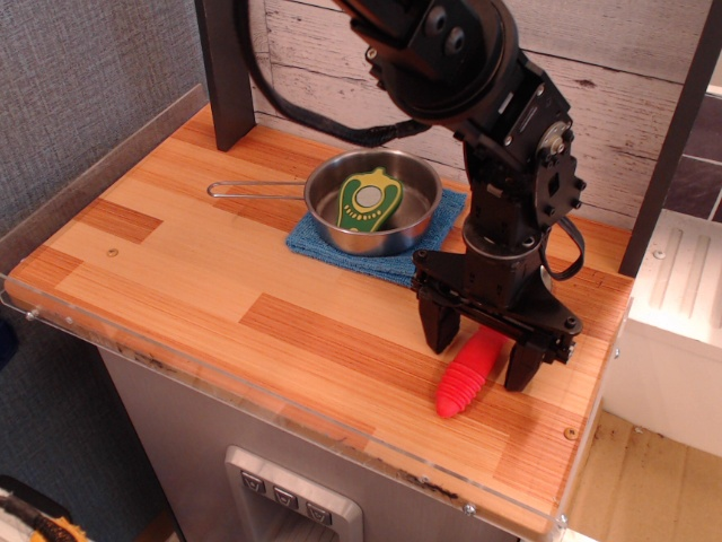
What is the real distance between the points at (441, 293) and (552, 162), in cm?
12.8
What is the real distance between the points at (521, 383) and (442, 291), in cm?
6.9
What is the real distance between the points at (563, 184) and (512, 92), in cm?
7.0
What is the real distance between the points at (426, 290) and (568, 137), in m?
0.138
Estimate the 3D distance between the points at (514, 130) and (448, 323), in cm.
18.0
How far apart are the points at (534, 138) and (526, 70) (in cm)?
2.9
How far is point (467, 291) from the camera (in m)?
0.377
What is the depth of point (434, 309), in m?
0.401
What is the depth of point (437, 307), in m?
0.398
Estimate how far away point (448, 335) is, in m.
0.435
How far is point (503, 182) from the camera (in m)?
0.321
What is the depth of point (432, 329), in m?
0.416
